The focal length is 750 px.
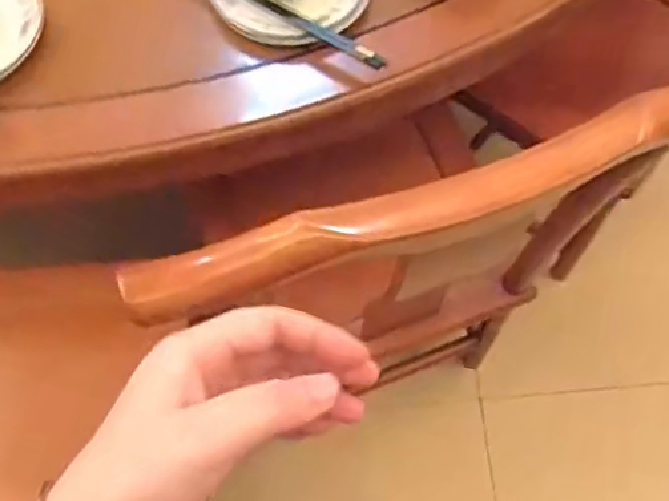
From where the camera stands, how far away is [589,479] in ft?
4.319

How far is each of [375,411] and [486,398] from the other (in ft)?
0.685

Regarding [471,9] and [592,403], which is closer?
[471,9]

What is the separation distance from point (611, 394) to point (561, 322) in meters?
0.152

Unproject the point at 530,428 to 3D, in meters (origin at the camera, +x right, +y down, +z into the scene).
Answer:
(0.354, 0.323, 1.356)

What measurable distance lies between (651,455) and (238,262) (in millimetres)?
1068

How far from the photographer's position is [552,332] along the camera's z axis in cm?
136.8

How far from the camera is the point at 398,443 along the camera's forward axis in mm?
1412

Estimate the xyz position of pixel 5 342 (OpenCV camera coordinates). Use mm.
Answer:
(-447, 125, 1060)

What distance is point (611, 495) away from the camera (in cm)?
129.8

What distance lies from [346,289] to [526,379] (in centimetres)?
54.1

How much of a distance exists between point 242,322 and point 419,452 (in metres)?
1.134

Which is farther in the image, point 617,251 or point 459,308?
point 617,251

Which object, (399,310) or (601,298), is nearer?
(399,310)

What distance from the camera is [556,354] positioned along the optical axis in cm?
136.3

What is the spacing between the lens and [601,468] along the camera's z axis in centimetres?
131.4

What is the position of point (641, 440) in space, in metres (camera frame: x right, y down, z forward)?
(0.539, 0.334, 1.304)

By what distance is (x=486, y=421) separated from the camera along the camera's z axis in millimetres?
1360

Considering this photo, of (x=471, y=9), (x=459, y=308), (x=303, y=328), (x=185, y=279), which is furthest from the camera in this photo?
(x=459, y=308)

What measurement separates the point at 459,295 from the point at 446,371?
1.437ft

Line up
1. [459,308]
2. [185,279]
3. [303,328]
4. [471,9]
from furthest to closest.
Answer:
[459,308] → [471,9] → [185,279] → [303,328]

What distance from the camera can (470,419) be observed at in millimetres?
1371

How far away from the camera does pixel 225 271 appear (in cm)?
48.6
